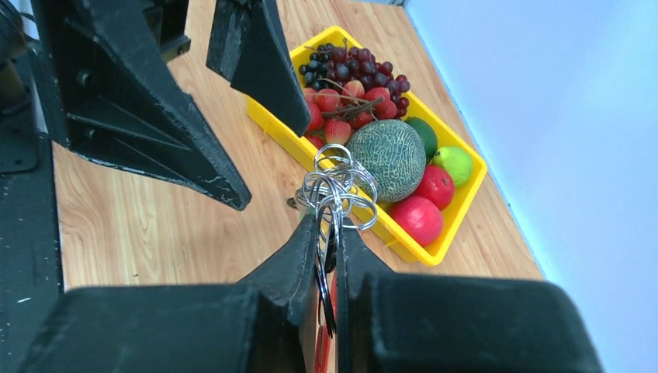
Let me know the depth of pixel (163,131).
Pixel (163,131) sits about 13.9 centimetres away.
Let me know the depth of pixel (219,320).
Pixel (219,320) sits about 3.2 centimetres away.
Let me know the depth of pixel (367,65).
Pixel (367,65) sits about 51.5 centimetres away.
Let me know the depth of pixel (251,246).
Pixel (251,246) sits about 43.1 centimetres away.
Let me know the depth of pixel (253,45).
Pixel (253,45) sits about 19.1 centimetres away.
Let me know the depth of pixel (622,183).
Pixel (622,183) sits about 51.2 centimetres away.
